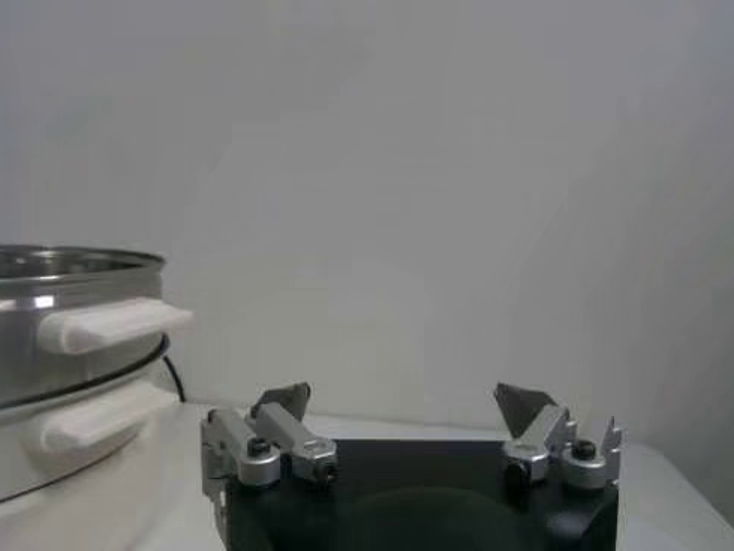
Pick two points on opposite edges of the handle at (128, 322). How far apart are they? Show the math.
True size: about 9.5 cm
Edge pixels: (37, 338), (191, 312)
Size in the image = sqrt((191 - 37)^2 + (338 - 312)^2) = 156 px
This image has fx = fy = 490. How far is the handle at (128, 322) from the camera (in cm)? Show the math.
Depth = focal length * true size / size in the image = 490 * 9.5 / 156 = 29.8 cm
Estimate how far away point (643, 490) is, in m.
0.51
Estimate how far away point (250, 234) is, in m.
0.64
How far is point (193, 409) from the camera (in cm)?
65.4
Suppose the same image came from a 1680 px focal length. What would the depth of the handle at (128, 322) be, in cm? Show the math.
Depth = focal length * true size / size in the image = 1680 * 9.5 / 156 = 102.3 cm
